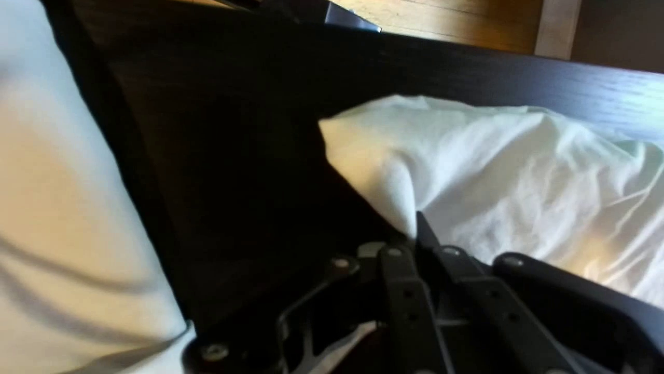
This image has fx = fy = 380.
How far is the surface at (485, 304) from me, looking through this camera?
9.4 cm
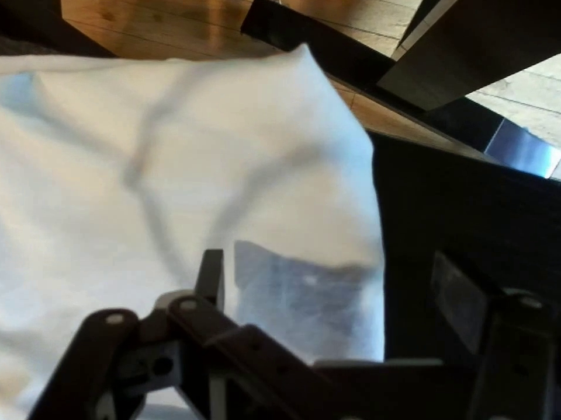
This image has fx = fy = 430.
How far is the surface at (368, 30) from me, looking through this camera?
92.9 cm
